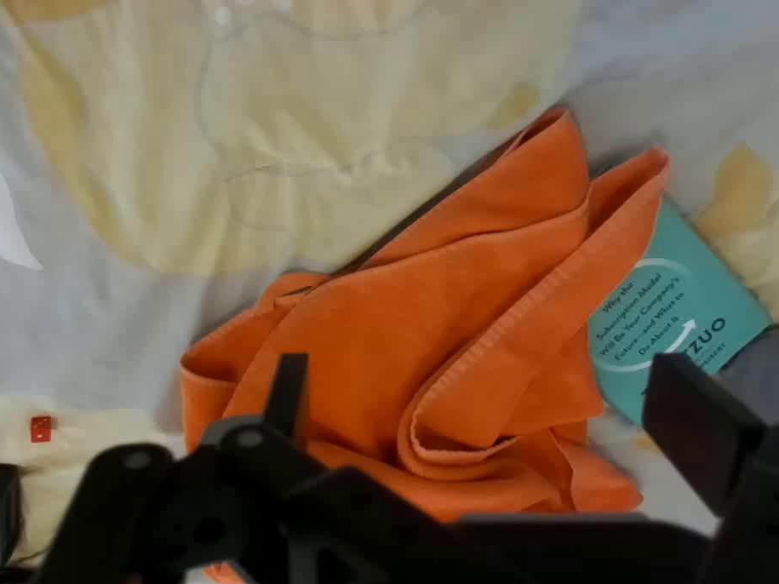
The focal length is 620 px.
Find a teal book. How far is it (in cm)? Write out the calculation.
Location: (675, 316)
Endpoints: (594, 372), (719, 260)
Span in the image = sqrt((719 - 594)^2 + (372 - 260)^2) = 168 px
Real span ≈ 14.5 cm
Depth = focal length * real span / span in the image = 620 * 14.5 / 168 = 53.5 cm
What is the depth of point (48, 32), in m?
0.412
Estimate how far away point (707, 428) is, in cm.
13.1
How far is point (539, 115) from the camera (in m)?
0.484
